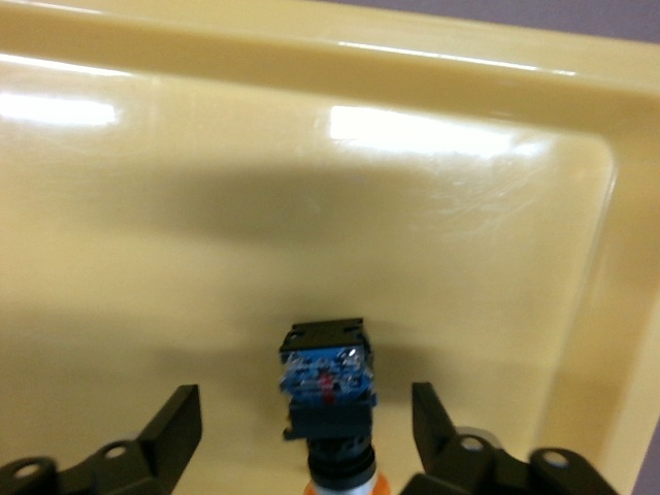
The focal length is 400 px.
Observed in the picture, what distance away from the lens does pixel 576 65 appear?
0.12m

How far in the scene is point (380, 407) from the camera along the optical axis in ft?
0.60

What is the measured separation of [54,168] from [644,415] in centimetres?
25.6

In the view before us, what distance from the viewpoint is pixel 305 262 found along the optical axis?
172 mm

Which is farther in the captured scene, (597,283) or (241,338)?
(241,338)

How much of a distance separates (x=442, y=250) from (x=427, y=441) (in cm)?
7.4

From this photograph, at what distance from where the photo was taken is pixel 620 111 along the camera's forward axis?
13.1 centimetres

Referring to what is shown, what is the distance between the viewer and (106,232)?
17.8 centimetres

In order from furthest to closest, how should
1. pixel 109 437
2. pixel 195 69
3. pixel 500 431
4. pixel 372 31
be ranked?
pixel 109 437 > pixel 500 431 > pixel 195 69 > pixel 372 31

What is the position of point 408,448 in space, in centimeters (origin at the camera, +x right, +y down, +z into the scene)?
(3.6, 9.4, 18.8)

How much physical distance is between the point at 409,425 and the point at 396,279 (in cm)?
7.1

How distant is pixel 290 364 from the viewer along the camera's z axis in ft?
0.51

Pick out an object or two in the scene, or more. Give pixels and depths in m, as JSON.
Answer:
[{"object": "yellow button", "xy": [328, 392], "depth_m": 0.153}]

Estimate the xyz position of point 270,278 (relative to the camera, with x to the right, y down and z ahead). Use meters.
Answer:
(-0.027, 0.013, 0.175)

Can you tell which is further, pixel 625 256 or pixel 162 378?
pixel 162 378

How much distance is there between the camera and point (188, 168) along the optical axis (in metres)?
0.17

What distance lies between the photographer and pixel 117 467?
0.327ft

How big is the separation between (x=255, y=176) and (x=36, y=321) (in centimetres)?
13.2
